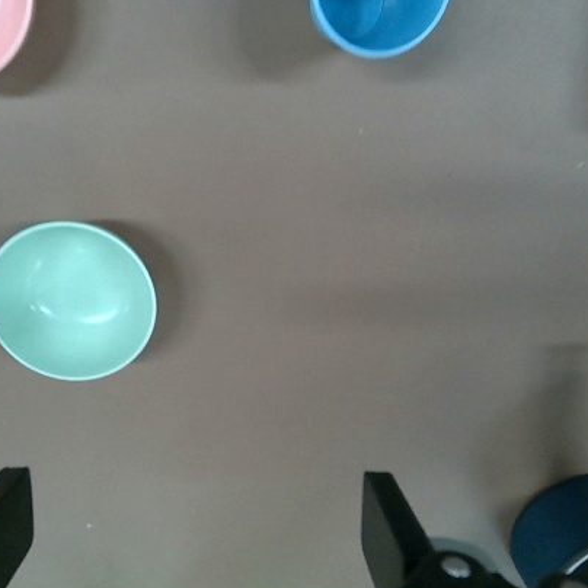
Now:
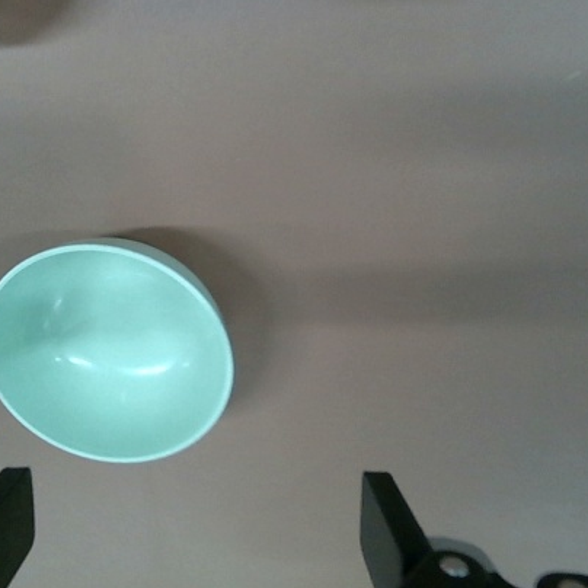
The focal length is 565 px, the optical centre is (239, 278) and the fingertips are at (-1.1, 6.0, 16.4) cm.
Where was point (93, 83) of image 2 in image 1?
[68, 123]
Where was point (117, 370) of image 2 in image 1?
[74, 318]
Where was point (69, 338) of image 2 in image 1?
[43, 294]
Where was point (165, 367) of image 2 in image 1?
[108, 316]
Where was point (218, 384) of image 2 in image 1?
[144, 327]
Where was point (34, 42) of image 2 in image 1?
[30, 96]
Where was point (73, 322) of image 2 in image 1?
[47, 283]
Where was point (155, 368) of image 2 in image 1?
[100, 317]
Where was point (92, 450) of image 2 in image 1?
[53, 371]
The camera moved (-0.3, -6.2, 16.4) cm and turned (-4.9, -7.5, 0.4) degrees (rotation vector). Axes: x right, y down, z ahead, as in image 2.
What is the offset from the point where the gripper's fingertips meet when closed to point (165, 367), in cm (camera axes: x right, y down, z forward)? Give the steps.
Same point in image 1: (108, 316)
Lens distortion: small
Without the rotation = (108, 316) rotated by (4.9, 7.5, -0.4) degrees = (184, 268)
Shift in y = 268 - 367 = -99 px
Pixels from centre = 268 - 278 = -10 px
Depth = (focal length · move down - pixels from centre · move ahead) / shift = (565 · (-6.2) - (-10) · 16.4) / (-99) = (-3503 - (-164)) / (-99) = -3339 / (-99) = 33.7 cm
Right of the camera = (x - centre x) · depth / focal length = (165 - 239) · 33.7 / 565 = -4.4 cm
Down from the camera = (y - centre y) · depth / focal length = (367 - 278) · 33.7 / 565 = 5.3 cm
From the fingertips = (right, down, depth) - fingertips = (-4.4, 5.3, 33.7) - (-1.1, 6.0, 16.4) = (-3.3, -0.7, 17.3) cm
If I closed now, would that point be between the fingertips? no
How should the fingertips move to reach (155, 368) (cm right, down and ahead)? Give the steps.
Same point in image 1: (100, 317)
Lens distortion: small
Without the rotation = (100, 317) rotated by (4.9, 7.5, -0.4) degrees = (177, 269)
Shift in y = 269 - 368 = -99 px
Pixels from centre = 269 - 278 = -9 px
Depth = (focal length · move down - pixels from centre · move ahead) / shift = (565 · (-6.2) - (-9) · 16.4) / (-99) = (-3503 - (-147.6)) / (-99) = -3355.4 / (-99) = 33.9 cm
Right of the camera = (x - centre x) · depth / focal length = (155 - 239) · 33.9 / 565 = -5.0 cm
Down from the camera = (y - centre y) · depth / focal length = (368 - 278) · 33.9 / 565 = 5.4 cm
From the fingertips = (right, down, depth) - fingertips = (-5.0, 5.4, 33.9) - (-1.1, 6.0, 16.4) = (-3.9, -0.6, 17.5) cm
If I closed now, would that point be between the fingertips? no
